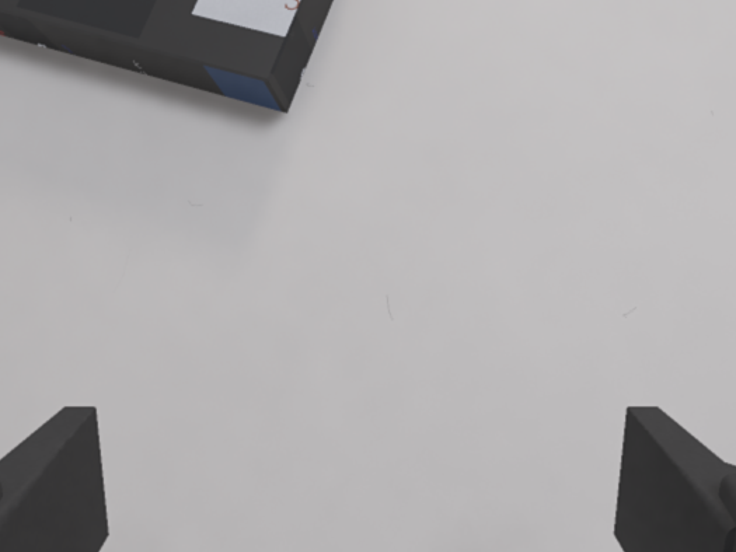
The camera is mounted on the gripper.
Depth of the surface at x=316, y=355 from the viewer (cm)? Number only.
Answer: 20.8
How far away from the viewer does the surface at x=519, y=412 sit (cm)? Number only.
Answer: 19.5
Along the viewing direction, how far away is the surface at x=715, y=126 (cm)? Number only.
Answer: 20.5
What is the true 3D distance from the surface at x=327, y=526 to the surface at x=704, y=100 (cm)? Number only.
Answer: 16.8
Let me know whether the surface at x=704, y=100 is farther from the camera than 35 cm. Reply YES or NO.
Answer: NO
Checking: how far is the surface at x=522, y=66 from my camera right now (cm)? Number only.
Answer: 21.9
